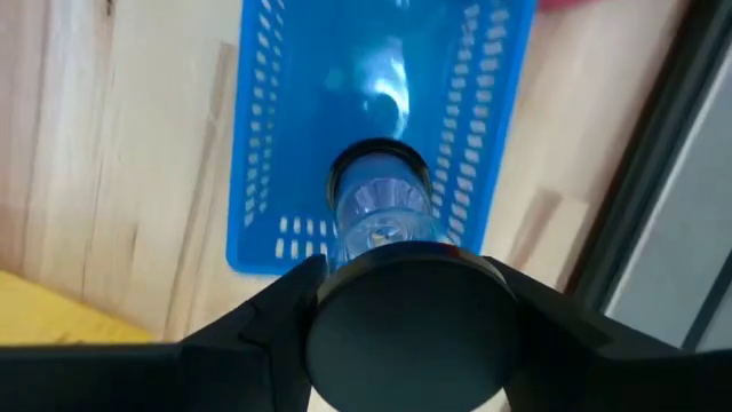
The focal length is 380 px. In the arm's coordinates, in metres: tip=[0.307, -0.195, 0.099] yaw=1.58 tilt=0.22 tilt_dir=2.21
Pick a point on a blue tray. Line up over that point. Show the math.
Blue tray: pixel (287, 115)
Going straight down, the gripper lands at: (402, 271)
Gap right in the picture ≈ -0.034 m
Gap up in the picture ≈ 0.044 m
Picture right, in the arm's axes = (cos(yaw), sin(yaw)) = (cos(1.58), sin(1.58)) = (-0.009, 1.000)
Picture up, in the arm's axes = (-sin(yaw), cos(yaw)) = (-1.000, -0.009)
Move = gap right * picture right + gap up * picture up = -0.034 * (-0.009, 1.000) + 0.044 * (-1.000, -0.009) = (-0.044, -0.034) m
Target = tip + move = (0.307, -0.195) + (-0.044, -0.034) = (0.263, -0.229) m
Distance to move = sqrt((-0.044)^2 + (-0.034)^2) = 0.056 m
Already lined up (within 0.02 m)? 0.056 >= 0.02, so no
